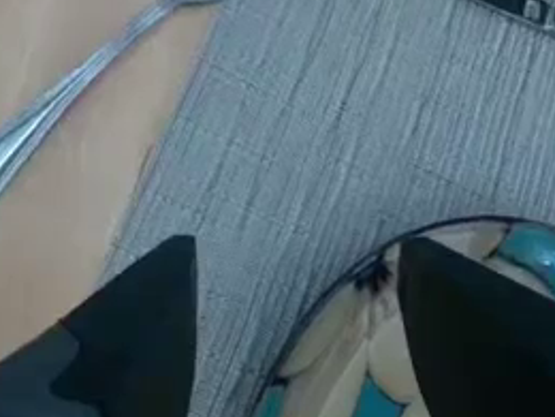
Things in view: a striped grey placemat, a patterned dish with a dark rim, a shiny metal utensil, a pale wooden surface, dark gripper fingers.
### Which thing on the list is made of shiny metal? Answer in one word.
Utensil

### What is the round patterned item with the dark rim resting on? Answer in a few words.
On the grey striped mat

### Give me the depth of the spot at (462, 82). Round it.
Seen from the camera, the spot at (462, 82) lies at a depth of 31 cm.

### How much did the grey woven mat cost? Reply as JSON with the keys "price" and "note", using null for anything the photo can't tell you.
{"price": null, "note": "The photo can't show what the mat cost."}

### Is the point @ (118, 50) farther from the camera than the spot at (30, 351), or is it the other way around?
Of the two, the point @ (118, 50) and the spot at (30, 351), the farther is the point @ (118, 50).

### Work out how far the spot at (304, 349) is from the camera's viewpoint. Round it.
Looking through the camera, the spot at (304, 349) is about 25 cm away.

